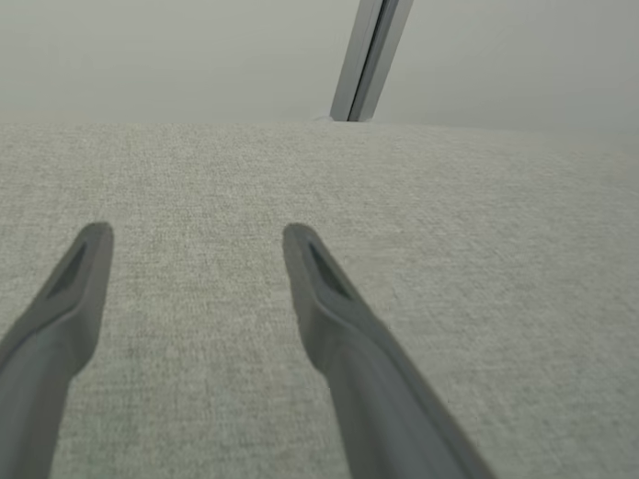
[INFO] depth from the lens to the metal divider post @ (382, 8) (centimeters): 58
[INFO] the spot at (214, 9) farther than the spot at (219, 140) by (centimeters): 24
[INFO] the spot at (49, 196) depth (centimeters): 17
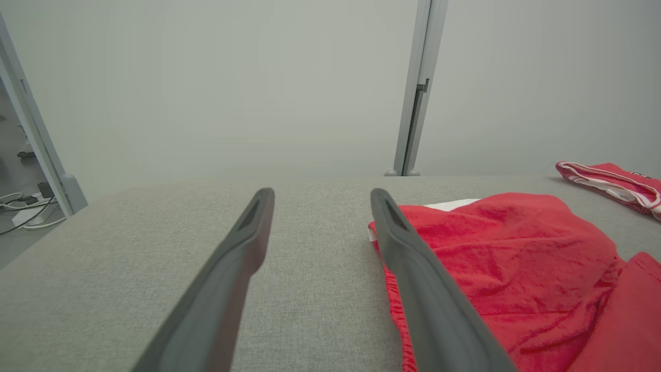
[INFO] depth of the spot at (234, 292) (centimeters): 7
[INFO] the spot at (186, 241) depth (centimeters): 29
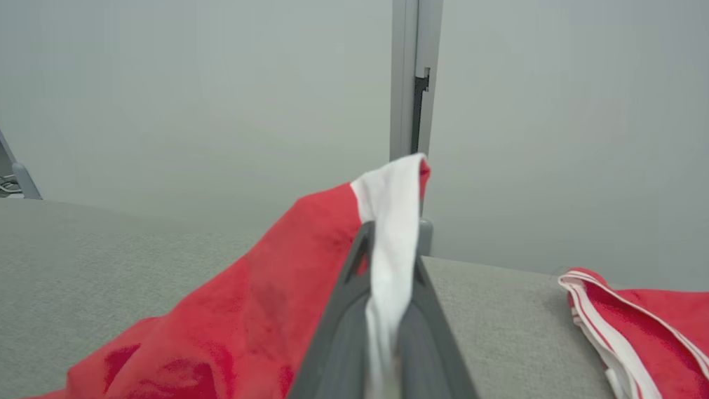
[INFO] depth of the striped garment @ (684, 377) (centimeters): 19
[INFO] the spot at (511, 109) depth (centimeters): 49
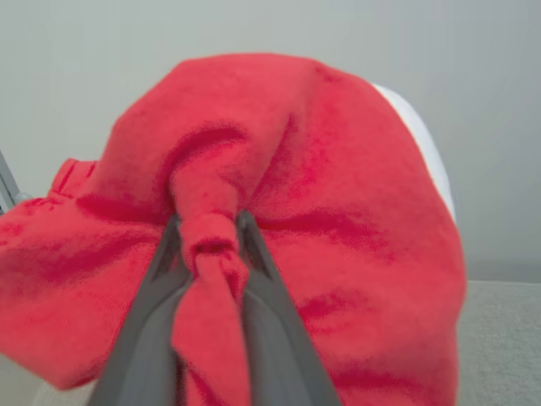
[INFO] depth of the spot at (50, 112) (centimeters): 59
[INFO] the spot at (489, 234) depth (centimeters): 62
